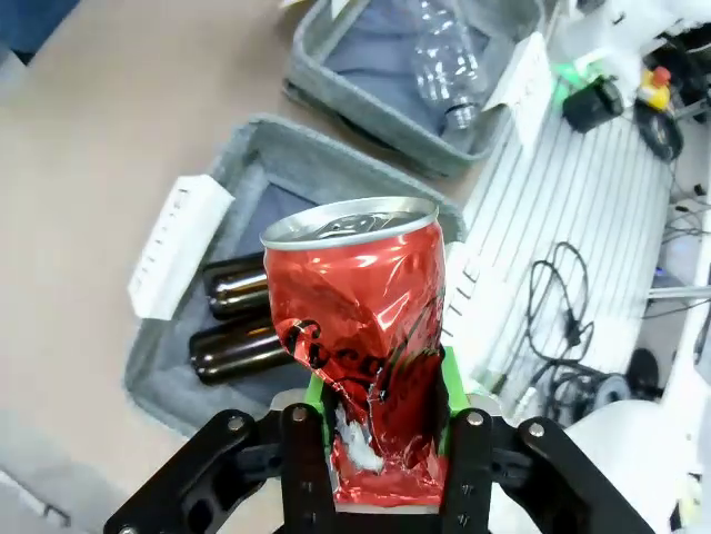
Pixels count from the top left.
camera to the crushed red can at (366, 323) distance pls Somewhere near 107 millimeters.
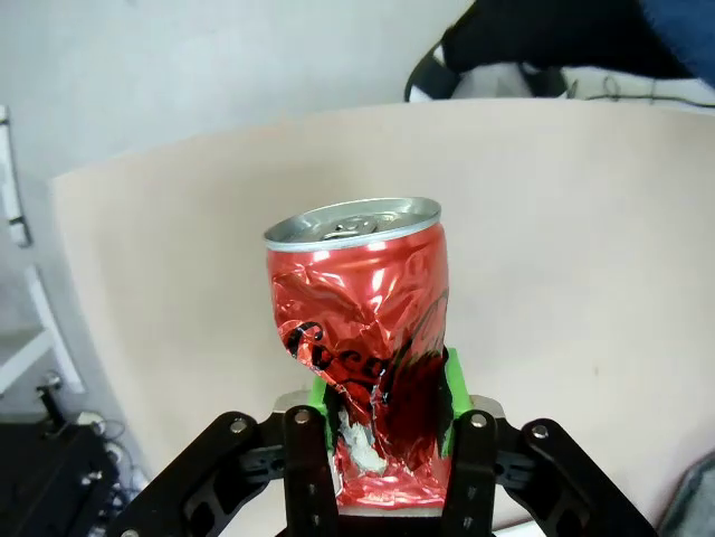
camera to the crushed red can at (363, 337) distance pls Somewhere near 111 millimeters.
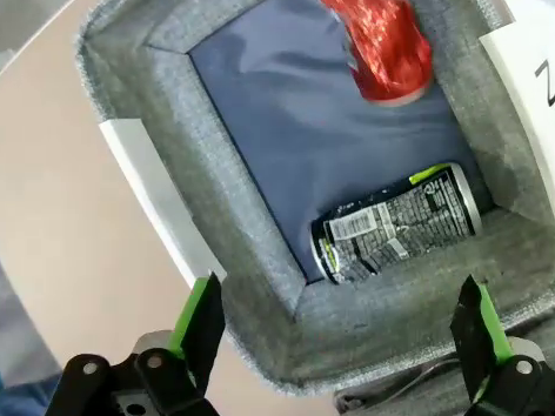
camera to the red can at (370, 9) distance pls Somewhere near 215 millimeters.
